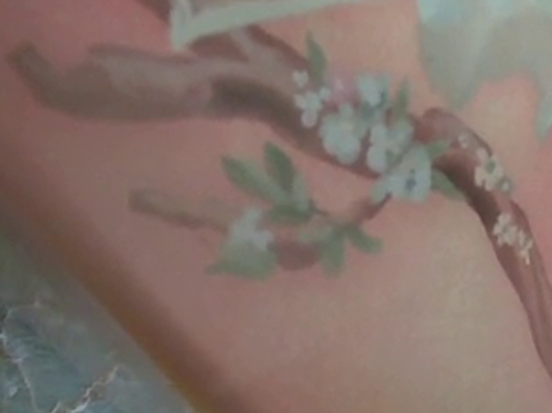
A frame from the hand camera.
- Are the camera and the tin at (363, 286) separated by more than 90 millimeters?
- No
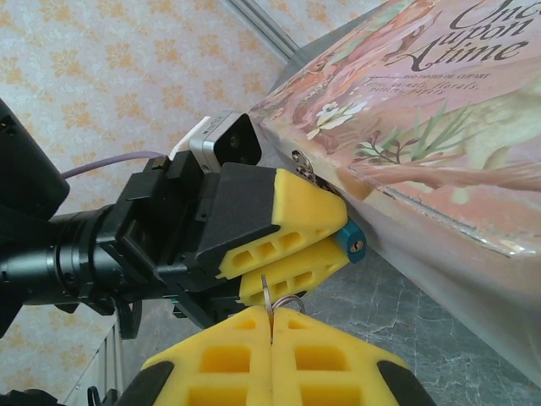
- Are the camera and the small blue-teal padlock at (350, 244) separated by more than 80 millimeters?
- Yes
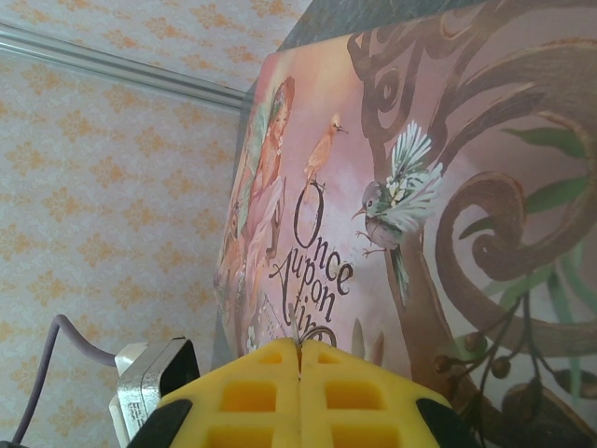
- Are the camera and the slim silvery key at (294, 326) separated by more than 310 millimeters?
- No
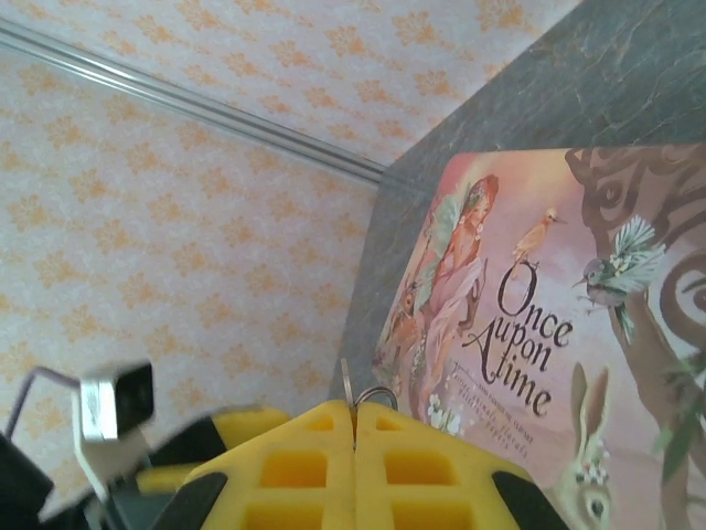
- Are the camera and the spot at (570, 189) separated by more than 90 millimeters?
- Yes
